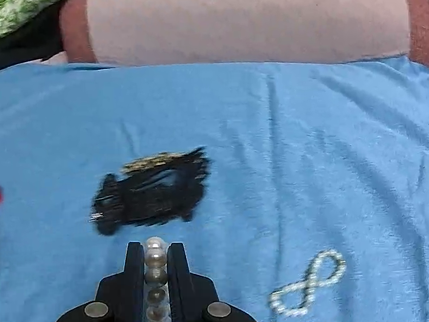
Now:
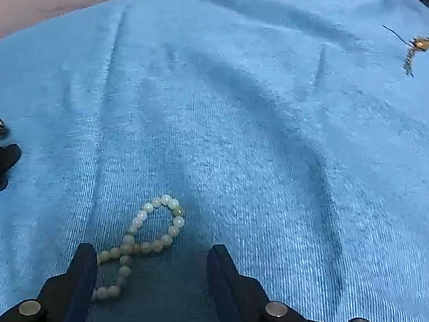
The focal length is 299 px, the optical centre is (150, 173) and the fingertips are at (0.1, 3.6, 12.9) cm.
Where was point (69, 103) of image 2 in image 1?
[245, 160]
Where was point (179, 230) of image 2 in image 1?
[342, 274]
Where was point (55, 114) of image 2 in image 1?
[231, 166]
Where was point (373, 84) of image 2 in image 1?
out of view
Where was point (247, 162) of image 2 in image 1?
[380, 235]
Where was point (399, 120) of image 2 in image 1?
out of view
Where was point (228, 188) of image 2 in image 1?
[369, 251]
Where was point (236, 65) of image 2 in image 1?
[371, 161]
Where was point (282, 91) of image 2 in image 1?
[401, 189]
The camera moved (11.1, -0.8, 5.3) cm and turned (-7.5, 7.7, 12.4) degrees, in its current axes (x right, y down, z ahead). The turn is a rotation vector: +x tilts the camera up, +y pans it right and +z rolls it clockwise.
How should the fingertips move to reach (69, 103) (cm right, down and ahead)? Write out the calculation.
Same point in image 1: (245, 160)
Lens distortion: small
Without the rotation = (245, 160) rotated by (7.5, -7.7, -12.4) degrees = (195, 106)
Disparity in x = 195 - 69 = 126 px
Pixels from centre = 195 - 150 = 45 px
Depth = (focal length * move right - pixels from centre * move ahead) / disparity = (299 * 11.1 - 45 * 5.3) / 126 = (3318.9 - 238.5) / 126 = 3080.4 / 126 = 24.4 cm
Right of the camera ≈ -7.0 cm
Down from the camera ≈ -5.9 cm
From the fingertips = (right, down, depth) - fingertips = (-7.0, -5.9, 24.4) - (0.1, 3.6, 12.9) = (-7.1, -9.5, 11.5) cm
Is that point where the fingertips would close? no
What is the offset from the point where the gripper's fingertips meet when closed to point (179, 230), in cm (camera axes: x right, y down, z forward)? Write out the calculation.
Same point in image 1: (342, 274)
Lens distortion: too large to triangulate
Depth by eye ≈ 14.9 cm
Right of the camera = (x - centre x) * depth / focal length = (179 - 150) * 14.9 / 299 = 1.4 cm
Down from the camera = (y - centre y) * depth / focal length = (230 - 173) * 14.9 / 299 = 2.8 cm
From the fingertips = (right, down, depth) - fingertips = (1.4, 2.8, 14.9) - (0.1, 3.6, 12.9) = (1.3, -0.8, 2.0) cm
Is that point where the fingertips would close? no
